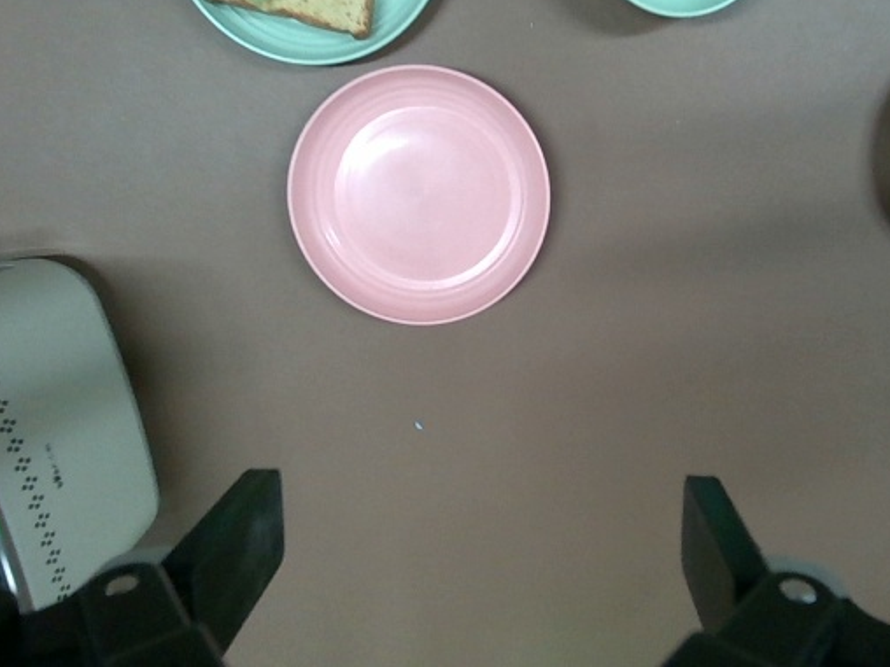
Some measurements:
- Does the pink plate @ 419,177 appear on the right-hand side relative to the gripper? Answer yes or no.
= No.
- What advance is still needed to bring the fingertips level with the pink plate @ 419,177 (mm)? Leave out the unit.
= 381
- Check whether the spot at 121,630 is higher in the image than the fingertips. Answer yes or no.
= No.
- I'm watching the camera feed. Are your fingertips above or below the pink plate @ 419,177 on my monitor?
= Below.
